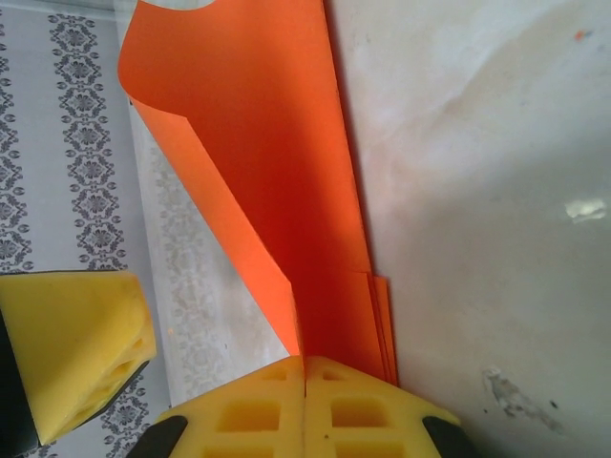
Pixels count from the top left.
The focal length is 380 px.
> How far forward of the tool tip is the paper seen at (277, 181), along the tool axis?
2 centimeters
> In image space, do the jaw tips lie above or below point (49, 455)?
above
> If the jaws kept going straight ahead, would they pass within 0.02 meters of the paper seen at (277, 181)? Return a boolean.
false
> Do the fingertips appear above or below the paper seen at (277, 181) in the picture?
below
